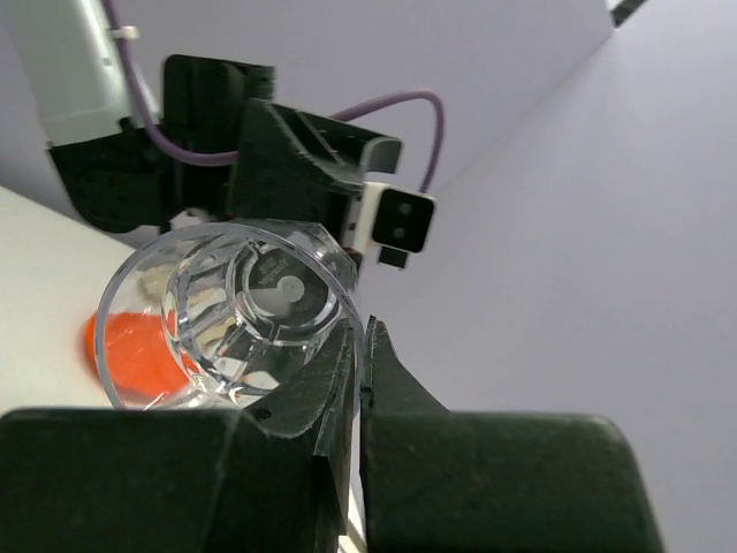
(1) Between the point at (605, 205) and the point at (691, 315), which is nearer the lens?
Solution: the point at (691, 315)
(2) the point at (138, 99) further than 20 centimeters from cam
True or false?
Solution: true
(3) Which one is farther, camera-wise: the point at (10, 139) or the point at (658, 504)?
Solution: the point at (10, 139)
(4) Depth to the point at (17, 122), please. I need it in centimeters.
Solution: 61.6 centimeters
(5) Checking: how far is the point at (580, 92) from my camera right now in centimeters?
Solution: 83.0 centimeters
